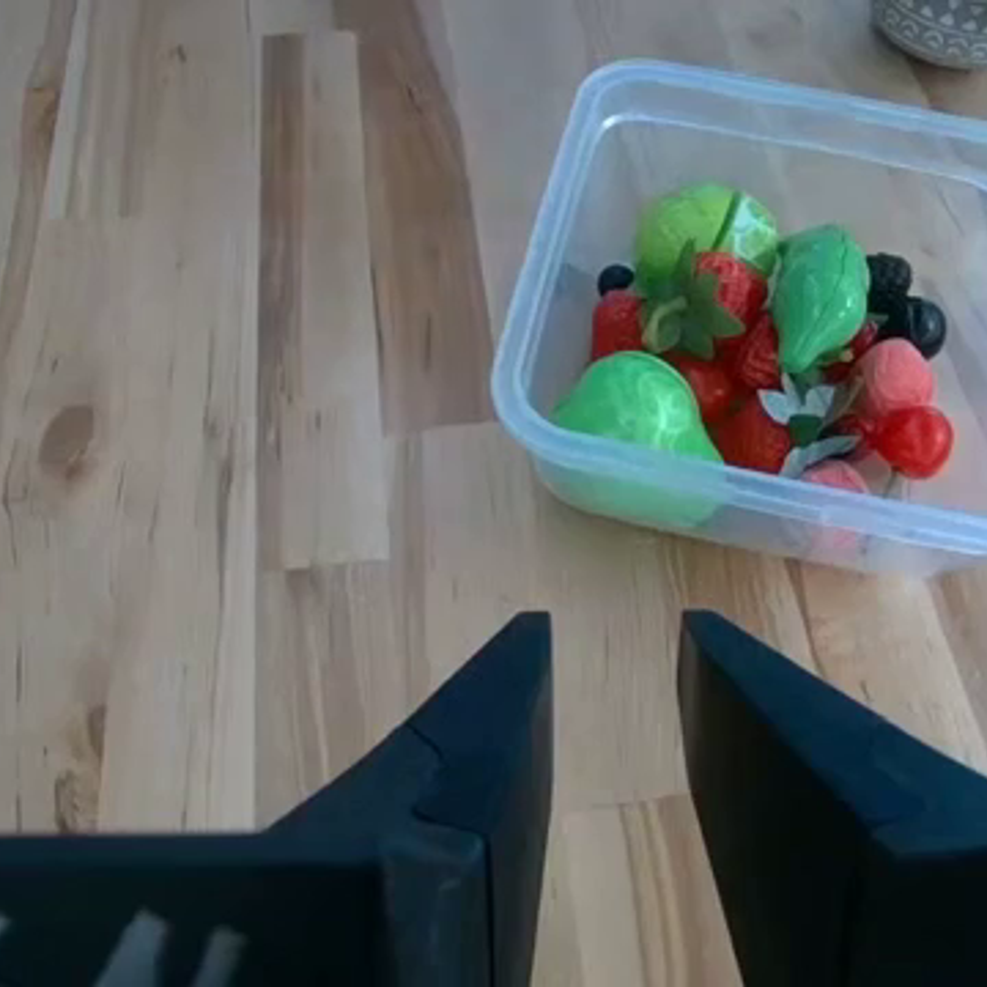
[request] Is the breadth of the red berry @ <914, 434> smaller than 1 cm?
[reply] no
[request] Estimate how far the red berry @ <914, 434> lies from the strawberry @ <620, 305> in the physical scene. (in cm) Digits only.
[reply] 11.0
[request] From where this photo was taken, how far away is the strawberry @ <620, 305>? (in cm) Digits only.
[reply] 31.9
